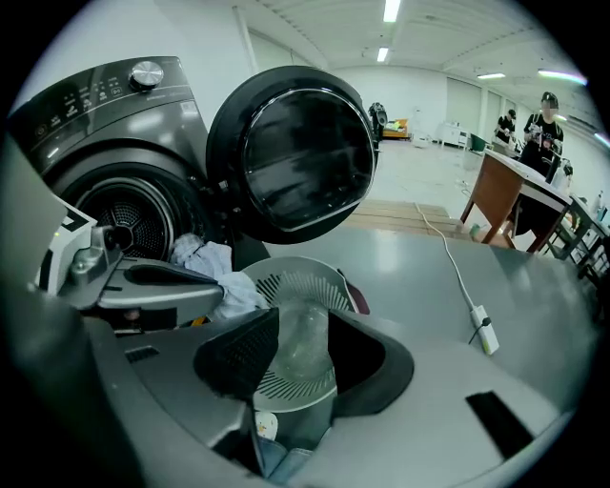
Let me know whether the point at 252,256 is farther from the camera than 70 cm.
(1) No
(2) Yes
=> 1
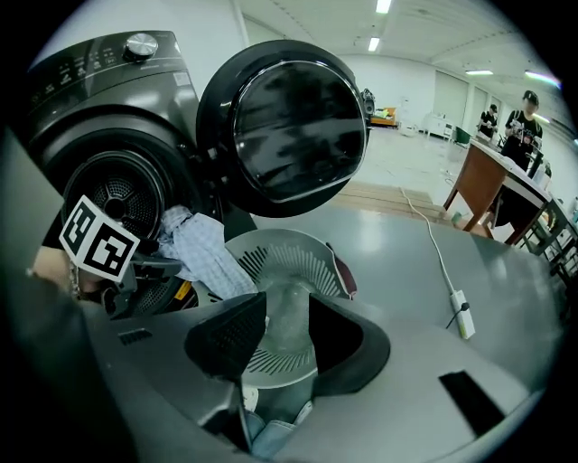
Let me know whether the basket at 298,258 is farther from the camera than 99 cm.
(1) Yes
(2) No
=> 2
